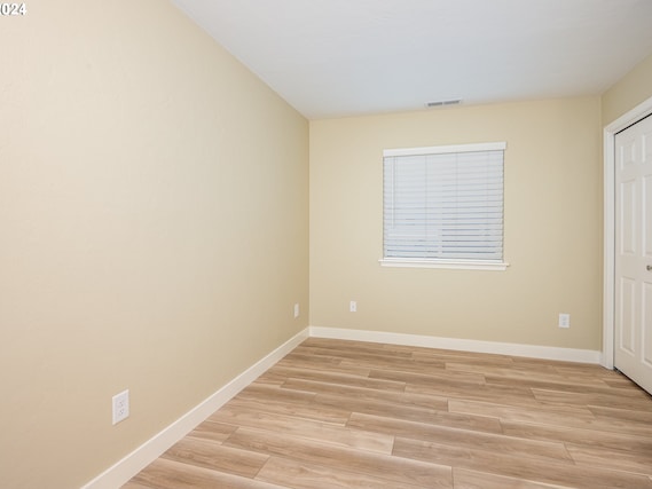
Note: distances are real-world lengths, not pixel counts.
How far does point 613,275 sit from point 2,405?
12.9 feet

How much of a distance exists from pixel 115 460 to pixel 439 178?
10.8 feet

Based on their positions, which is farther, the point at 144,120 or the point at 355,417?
the point at 355,417

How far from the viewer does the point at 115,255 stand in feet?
5.23

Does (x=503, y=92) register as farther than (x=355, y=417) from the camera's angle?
Yes

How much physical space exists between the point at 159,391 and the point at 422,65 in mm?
2771

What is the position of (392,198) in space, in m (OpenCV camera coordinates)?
(0.73, -0.50, 3.59)

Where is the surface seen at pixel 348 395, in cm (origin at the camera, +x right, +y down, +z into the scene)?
(17, 111, 246)

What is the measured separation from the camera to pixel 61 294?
1.38 metres

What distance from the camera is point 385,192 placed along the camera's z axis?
142 inches

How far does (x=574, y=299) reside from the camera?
119 inches

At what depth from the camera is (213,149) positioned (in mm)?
2249

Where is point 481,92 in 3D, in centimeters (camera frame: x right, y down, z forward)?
(140, -136, 292)

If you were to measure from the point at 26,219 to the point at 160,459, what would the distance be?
1.35 metres

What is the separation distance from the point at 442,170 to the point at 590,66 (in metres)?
1.37

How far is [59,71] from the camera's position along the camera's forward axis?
1.36 meters

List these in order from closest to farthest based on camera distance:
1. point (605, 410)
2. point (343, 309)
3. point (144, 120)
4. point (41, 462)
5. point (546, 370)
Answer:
point (41, 462)
point (144, 120)
point (605, 410)
point (546, 370)
point (343, 309)

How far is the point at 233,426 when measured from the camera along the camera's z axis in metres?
2.09

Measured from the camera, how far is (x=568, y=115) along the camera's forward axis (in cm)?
299

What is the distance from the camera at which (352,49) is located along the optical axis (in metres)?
2.31

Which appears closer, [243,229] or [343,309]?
[243,229]

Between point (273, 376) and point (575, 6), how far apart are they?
3.22 meters

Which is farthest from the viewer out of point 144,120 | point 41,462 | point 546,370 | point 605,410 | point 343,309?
point 343,309
